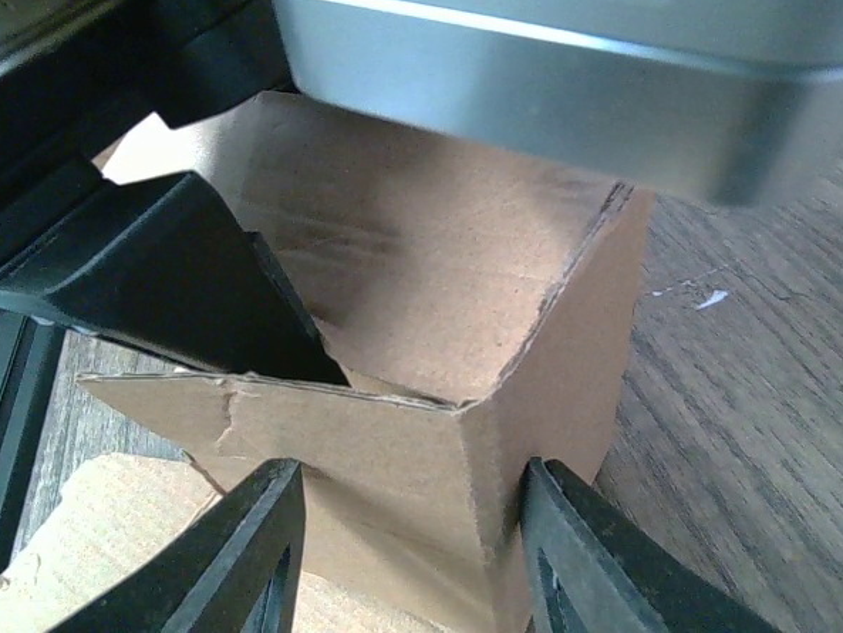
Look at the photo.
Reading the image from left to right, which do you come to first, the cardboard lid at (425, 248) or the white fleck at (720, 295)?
the cardboard lid
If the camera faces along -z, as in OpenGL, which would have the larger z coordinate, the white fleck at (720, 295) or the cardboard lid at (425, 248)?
the cardboard lid
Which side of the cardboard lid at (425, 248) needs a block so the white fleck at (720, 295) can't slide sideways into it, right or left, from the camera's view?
right
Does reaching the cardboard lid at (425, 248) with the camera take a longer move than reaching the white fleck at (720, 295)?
no
